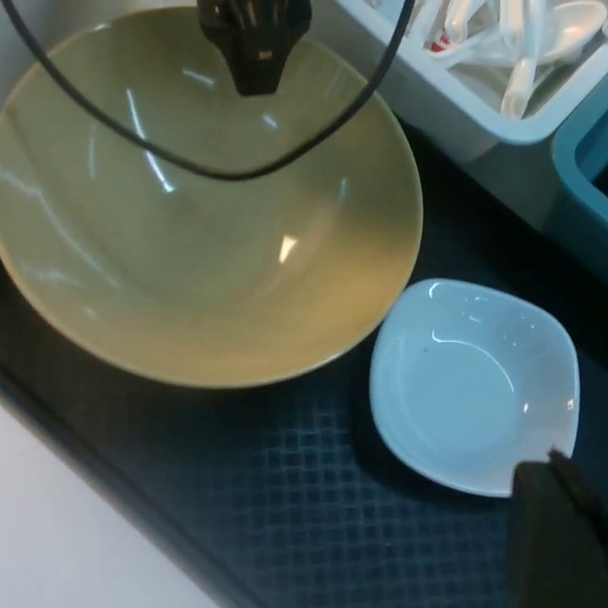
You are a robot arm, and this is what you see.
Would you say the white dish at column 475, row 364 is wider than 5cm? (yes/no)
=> Yes
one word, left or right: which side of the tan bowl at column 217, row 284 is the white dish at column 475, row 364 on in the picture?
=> Right
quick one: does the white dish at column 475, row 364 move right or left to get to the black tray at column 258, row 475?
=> Left
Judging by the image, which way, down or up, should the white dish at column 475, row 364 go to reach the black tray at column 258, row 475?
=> Down
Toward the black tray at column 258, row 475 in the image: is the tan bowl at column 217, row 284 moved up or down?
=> Down
